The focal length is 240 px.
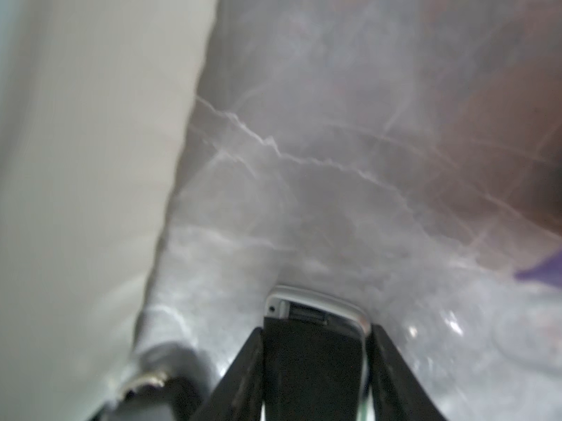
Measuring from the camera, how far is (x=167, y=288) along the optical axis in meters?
0.106

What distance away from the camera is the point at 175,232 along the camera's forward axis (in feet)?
0.342

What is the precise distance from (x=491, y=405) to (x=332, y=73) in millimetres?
139

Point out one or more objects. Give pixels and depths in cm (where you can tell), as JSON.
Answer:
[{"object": "box wall", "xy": [72, 181]}, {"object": "black car key", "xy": [312, 349], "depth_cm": 8.3}]

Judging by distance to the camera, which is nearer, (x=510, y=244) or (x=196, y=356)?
(x=510, y=244)

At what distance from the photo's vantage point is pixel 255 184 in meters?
0.098

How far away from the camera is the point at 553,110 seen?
0.253 ft

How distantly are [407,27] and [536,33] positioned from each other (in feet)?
0.159

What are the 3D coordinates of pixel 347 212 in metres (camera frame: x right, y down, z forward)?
(0.027, 0.000, 0.092)

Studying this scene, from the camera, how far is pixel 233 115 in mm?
97

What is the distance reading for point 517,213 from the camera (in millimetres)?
81

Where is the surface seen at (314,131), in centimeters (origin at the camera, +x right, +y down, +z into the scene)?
(1.4, -3.0, 9.3)

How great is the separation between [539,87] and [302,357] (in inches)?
5.09

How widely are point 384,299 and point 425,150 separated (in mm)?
57

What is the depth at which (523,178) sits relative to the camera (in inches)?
3.16
